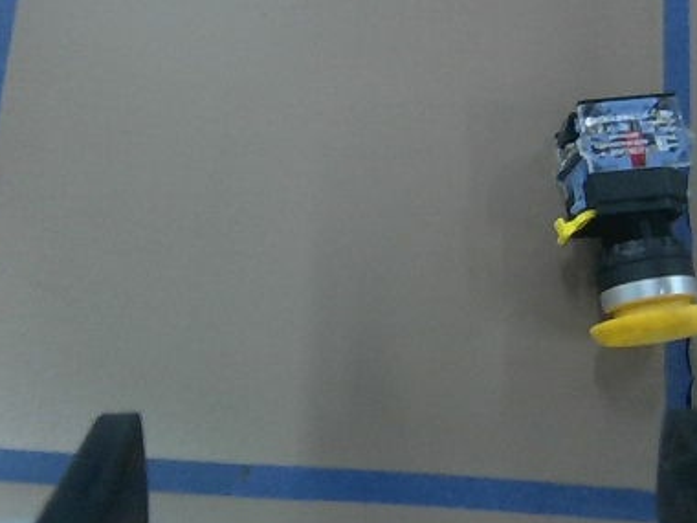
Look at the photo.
| camera range to the button located at [628, 224] | 26.7 centimetres |
| the button located at [628, 224] left/right of gripper | right |
| Image vertical correction to aim the gripper at the button located at [628, 224] | up |
